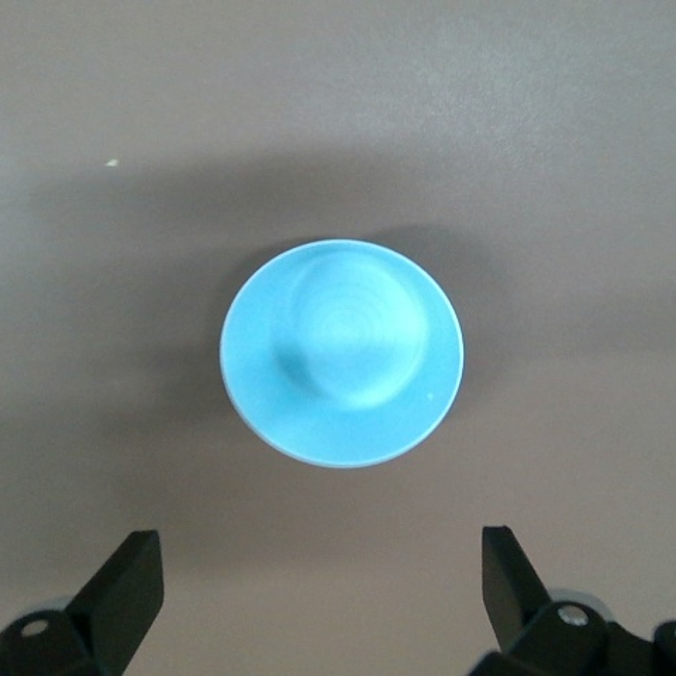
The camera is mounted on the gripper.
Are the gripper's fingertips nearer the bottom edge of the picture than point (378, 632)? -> no
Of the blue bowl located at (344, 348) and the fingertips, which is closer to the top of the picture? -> the blue bowl located at (344, 348)
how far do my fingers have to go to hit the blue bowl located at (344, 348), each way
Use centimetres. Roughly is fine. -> right 0, up 4 and forward 16
